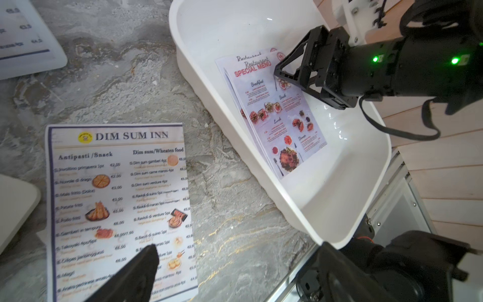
Query: How far is the menu located at (118,200) displaced sideways from the gripper fingers?
Result: 13.6 cm to the left
Query: What's the sideways correction so the jaws line up with the white tray located at (322,196)?
Result: 15.0 cm to the right
Query: Along the approach axis only, how far from the fingertips to the white tray located at (322,196)?
Result: 17.0 cm
Query: Project the fingertip-to-menu located at (118,200) vector onto the approach axis: how long is it?
Result: 8.8 cm
